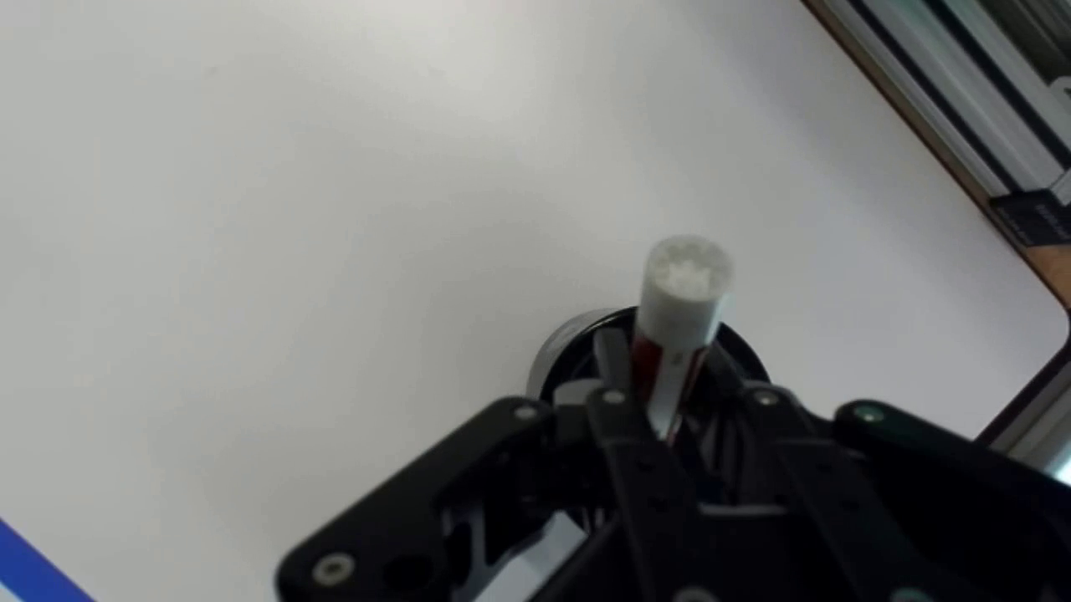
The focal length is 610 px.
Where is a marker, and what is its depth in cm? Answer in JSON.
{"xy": [689, 264], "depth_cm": 13.4}
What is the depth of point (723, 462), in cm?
13.0
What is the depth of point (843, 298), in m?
0.351
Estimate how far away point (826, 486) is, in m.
0.092
